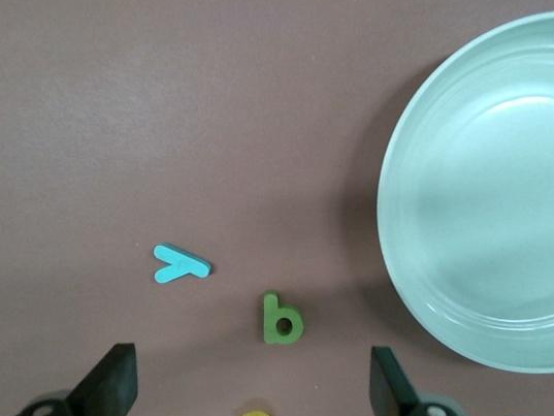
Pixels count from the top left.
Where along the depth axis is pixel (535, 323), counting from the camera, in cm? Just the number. 24.2
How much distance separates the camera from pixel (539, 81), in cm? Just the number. 22.5
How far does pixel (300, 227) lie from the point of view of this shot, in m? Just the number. 0.244
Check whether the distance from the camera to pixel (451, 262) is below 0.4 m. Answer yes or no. yes
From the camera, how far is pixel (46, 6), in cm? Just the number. 22.9
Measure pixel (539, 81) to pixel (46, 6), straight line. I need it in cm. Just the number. 28.5
